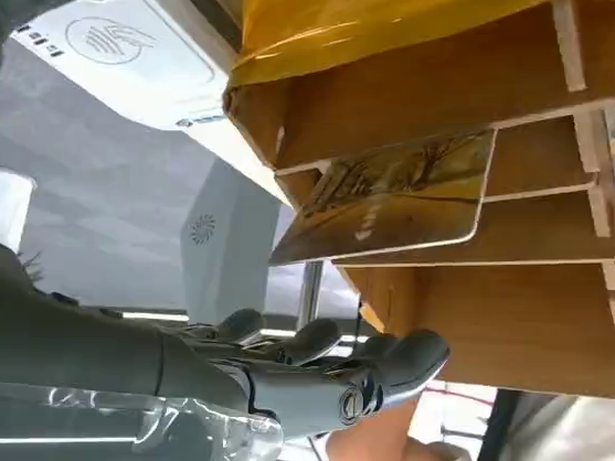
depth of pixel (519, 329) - 22.8 centimeters
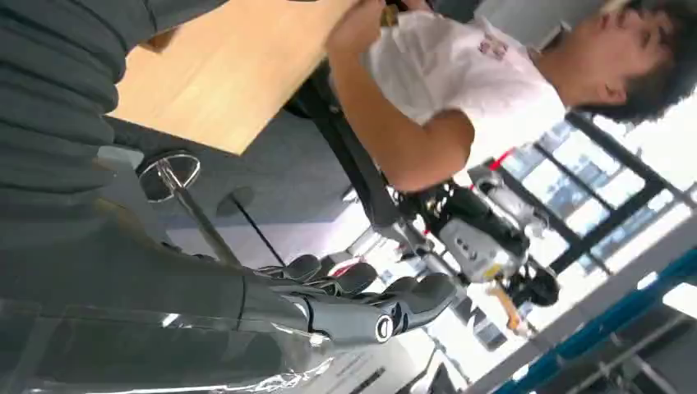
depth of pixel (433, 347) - 549.7 centimeters
